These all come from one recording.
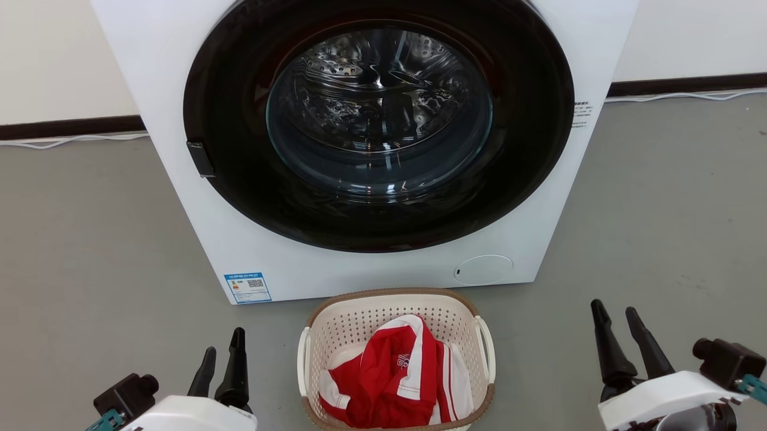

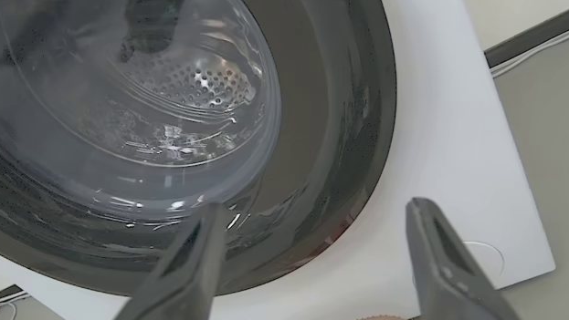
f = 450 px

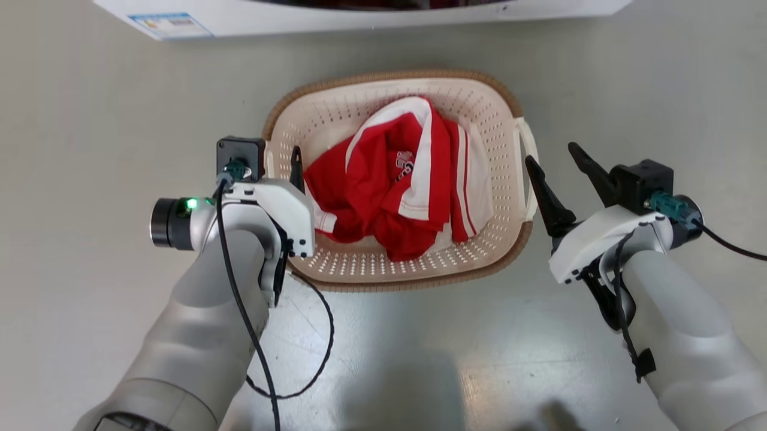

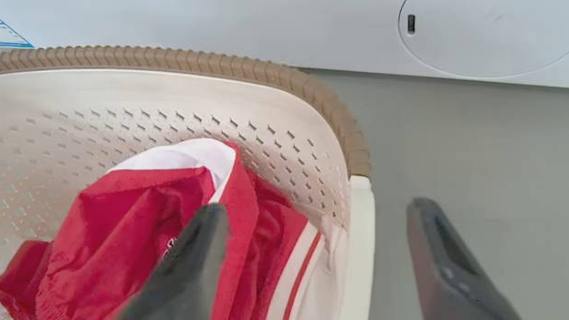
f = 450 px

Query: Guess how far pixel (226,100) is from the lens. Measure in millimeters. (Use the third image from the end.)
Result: 470
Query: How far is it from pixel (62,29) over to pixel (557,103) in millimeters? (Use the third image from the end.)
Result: 828
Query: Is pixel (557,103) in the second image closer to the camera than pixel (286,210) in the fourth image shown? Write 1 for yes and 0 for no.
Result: 0
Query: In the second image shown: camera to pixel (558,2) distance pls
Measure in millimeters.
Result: 960
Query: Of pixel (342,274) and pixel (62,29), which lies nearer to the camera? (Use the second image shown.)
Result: pixel (62,29)
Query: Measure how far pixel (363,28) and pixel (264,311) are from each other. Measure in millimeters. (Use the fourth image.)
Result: 212
